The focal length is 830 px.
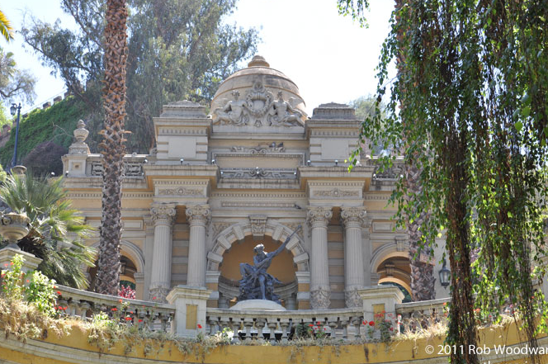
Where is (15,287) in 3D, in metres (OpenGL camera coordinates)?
(-4.59, -1.88, -14.71)

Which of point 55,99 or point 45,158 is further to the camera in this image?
point 55,99

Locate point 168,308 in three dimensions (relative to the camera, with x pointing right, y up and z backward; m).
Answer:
(-2.10, -2.52, -16.52)

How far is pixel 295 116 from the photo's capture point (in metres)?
32.4

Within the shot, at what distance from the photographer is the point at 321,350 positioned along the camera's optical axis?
53.1ft

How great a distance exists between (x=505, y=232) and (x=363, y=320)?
596 centimetres

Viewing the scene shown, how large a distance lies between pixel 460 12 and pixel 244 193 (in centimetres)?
1925

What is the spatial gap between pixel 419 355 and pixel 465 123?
225 inches

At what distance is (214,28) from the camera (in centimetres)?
5528

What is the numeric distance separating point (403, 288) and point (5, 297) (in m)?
37.2

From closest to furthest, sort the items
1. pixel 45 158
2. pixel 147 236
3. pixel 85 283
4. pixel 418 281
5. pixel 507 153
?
pixel 507 153 < pixel 85 283 < pixel 418 281 < pixel 147 236 < pixel 45 158

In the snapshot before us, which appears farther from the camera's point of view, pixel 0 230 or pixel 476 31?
pixel 0 230

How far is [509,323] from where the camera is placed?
14.7 metres

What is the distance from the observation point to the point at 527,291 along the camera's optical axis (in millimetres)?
11331

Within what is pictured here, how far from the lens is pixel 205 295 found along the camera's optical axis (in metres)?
16.7

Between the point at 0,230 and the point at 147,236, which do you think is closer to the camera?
the point at 0,230

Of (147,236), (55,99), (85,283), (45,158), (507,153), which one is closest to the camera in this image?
(507,153)

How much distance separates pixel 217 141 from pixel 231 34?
85.1 ft

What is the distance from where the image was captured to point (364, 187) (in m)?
30.6

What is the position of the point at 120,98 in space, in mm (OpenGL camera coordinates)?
(-4461, 2429, -24148)

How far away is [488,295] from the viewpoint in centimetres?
1247

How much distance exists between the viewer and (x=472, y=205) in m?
11.4

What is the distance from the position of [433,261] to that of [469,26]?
57.4 feet
